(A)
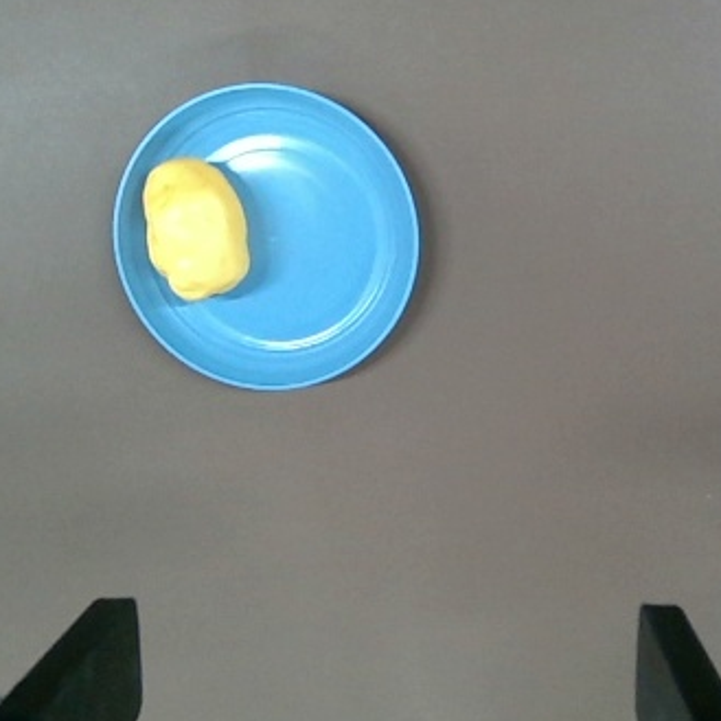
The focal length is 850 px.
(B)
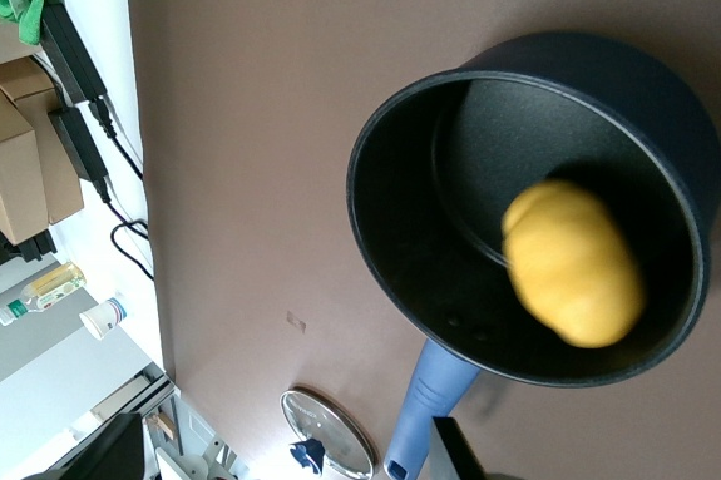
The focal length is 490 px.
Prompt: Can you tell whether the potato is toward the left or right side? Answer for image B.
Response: right

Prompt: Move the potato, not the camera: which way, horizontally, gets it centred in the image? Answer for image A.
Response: right

